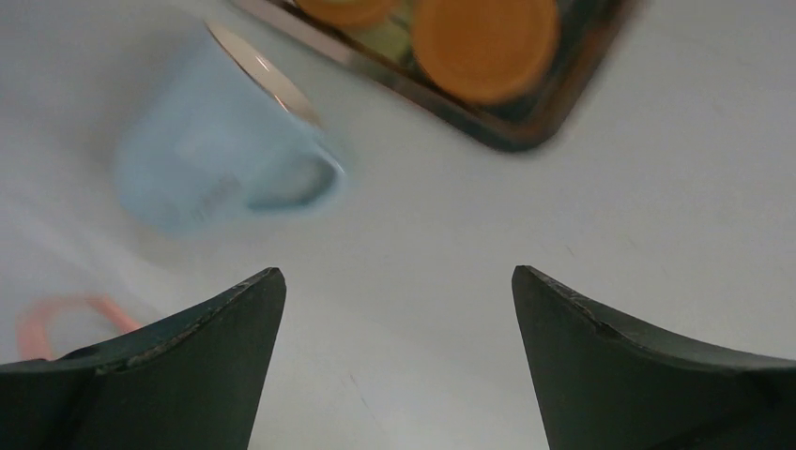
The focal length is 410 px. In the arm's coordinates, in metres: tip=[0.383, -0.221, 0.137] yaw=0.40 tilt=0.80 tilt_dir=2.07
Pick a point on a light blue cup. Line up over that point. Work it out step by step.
Light blue cup: pixel (224, 158)
Where the gripper would land: (418, 239)
Error right in the picture ≈ -0.136 m
Error up in the picture ≈ 0.056 m
Picture right, in the arm's axes = (cos(yaw), sin(yaw)) = (cos(0.40), sin(0.40)) = (0.921, 0.389)
Picture up, in the arm's axes = (-sin(yaw), cos(yaw)) = (-0.389, 0.921)
Move = error right × picture right + error up × picture up = -0.136 × (0.921, 0.389) + 0.056 × (-0.389, 0.921) = (-0.147, -0.001) m
Goal = tip + move = (0.383, -0.221) + (-0.147, -0.001) = (0.236, -0.222) m
Length of the move = √((-0.147)² + (-0.001)²) = 0.147 m
Lined up before the move (within 0.02 m)? 0.147 ≥ 0.02, so no
